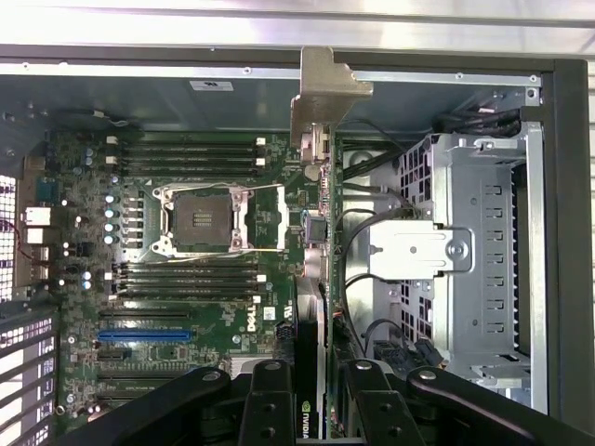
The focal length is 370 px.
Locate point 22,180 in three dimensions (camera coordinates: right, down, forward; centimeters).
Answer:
(-25.7, -4.4, 34.0)

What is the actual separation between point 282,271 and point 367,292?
0.094m

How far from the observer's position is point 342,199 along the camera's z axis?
1.259 ft

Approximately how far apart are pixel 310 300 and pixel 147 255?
0.907 ft

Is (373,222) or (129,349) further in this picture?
(129,349)

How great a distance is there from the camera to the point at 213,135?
1.231 feet

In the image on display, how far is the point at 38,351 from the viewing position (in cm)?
33.5

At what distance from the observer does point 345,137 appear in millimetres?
388

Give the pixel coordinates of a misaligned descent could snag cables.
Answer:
(343, 263)

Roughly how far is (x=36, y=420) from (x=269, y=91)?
359mm

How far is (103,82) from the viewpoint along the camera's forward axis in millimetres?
241

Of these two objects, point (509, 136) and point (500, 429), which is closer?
point (500, 429)

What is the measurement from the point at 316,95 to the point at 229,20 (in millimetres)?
344

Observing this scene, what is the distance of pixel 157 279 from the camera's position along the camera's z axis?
36.8cm

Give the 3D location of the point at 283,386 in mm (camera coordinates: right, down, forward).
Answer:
(-3, 40, 92)

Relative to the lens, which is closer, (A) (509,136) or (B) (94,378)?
(A) (509,136)

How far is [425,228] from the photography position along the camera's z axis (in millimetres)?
301

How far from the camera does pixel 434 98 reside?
27.8cm
